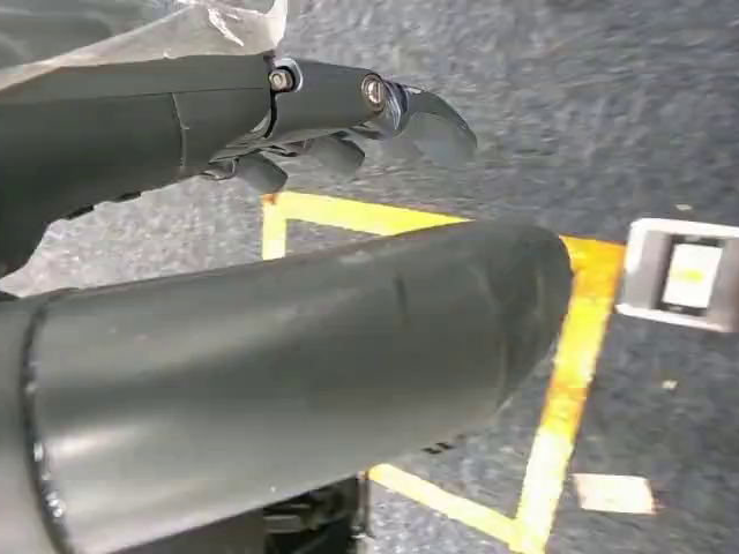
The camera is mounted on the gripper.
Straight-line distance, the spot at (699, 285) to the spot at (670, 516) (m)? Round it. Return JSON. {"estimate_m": 0.31}
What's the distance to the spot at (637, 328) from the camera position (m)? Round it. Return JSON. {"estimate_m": 0.63}
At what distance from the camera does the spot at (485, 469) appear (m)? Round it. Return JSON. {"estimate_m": 0.78}
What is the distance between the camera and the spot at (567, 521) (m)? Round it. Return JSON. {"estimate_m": 0.73}
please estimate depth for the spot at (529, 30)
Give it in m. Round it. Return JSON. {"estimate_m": 0.60}
